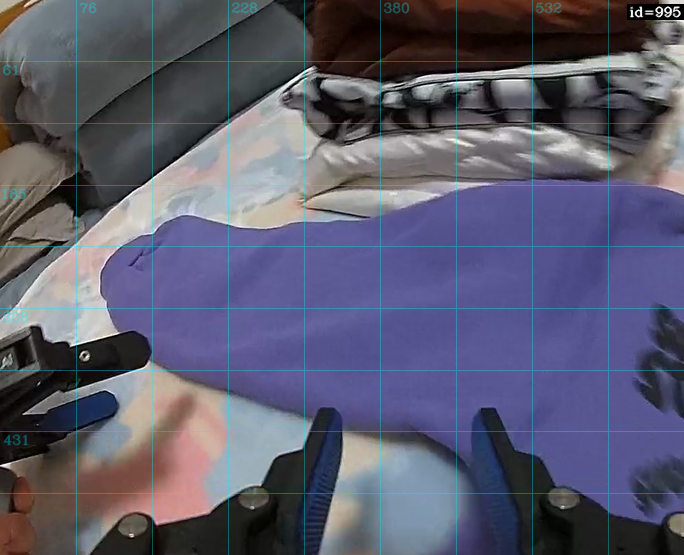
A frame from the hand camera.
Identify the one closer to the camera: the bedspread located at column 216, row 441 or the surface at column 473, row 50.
bedspread located at column 216, row 441
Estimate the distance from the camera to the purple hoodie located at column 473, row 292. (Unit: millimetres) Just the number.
224
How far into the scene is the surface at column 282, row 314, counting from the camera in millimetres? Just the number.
252
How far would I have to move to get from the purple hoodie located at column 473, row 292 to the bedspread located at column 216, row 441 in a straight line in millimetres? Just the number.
166
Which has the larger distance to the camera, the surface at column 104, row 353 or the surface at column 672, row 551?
surface at column 104, row 353
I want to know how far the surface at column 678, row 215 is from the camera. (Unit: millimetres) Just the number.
215
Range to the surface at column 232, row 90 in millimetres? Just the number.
698
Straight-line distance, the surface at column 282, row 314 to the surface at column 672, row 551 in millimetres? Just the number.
230
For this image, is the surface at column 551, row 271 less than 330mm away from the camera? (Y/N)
Y
